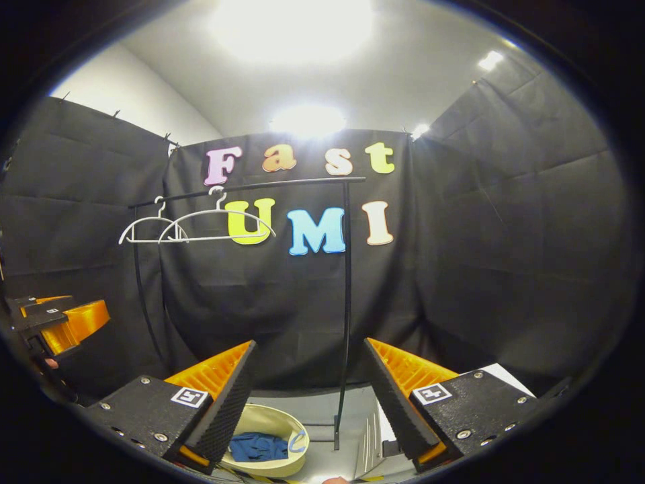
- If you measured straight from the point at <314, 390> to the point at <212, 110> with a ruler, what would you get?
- 3.80m
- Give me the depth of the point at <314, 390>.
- 1.15m
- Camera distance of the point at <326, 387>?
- 1.17m
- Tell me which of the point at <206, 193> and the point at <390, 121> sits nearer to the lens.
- the point at <206, 193>
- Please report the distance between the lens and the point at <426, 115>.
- 2.48m
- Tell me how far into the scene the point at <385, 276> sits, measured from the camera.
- 1.24m
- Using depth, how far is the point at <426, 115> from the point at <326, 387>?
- 3.95m
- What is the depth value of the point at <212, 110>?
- 2.23m
